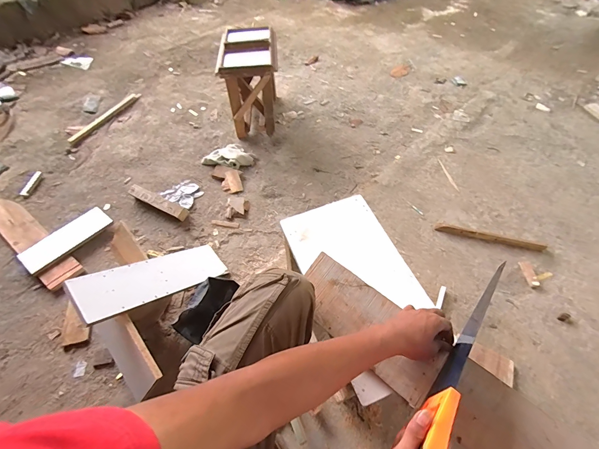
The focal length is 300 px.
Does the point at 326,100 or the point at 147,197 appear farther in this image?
the point at 326,100

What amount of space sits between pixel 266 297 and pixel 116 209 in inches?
35.40

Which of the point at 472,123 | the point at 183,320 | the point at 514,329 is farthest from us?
the point at 472,123

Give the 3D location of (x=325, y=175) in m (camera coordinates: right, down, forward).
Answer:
(0.104, -0.197, 1.206)

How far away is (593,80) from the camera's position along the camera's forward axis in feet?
5.09

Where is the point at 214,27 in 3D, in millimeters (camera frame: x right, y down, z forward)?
(-574, -1328, 2036)

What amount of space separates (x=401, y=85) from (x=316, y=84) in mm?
442

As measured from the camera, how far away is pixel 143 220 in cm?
108.8

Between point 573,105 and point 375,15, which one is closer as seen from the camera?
point 573,105

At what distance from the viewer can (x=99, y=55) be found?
167.2 cm

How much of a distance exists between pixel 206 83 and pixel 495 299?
1625mm

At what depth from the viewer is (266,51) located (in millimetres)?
1164

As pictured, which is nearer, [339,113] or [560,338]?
[560,338]

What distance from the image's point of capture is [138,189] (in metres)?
1.09

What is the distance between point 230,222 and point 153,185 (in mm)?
372

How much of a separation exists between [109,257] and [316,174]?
0.78m

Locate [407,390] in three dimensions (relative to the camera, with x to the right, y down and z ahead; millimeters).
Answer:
(182, 280, 508)

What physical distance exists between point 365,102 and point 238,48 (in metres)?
0.65

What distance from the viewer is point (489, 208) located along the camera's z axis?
1.09 meters

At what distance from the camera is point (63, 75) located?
1.64m

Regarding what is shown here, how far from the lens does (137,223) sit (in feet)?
3.53

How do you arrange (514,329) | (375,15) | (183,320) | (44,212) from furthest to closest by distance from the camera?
(375,15) → (44,212) → (514,329) → (183,320)

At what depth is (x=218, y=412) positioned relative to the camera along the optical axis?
0.891 feet
